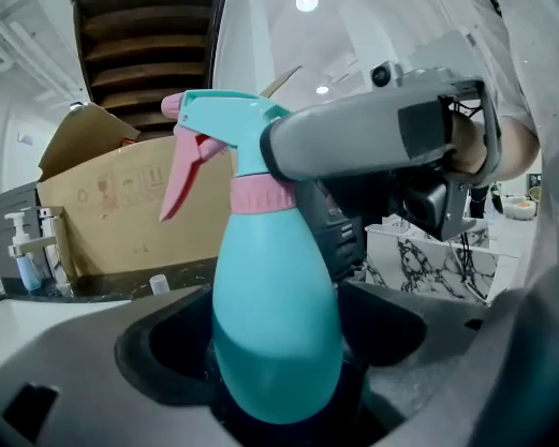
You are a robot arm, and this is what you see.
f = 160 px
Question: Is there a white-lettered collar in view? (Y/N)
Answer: N

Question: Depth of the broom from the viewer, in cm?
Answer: No broom visible

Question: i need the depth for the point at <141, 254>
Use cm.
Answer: 29.2 centimeters

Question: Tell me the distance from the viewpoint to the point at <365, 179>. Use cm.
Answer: 11.8 centimeters

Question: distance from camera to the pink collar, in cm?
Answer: 7.2 centimeters

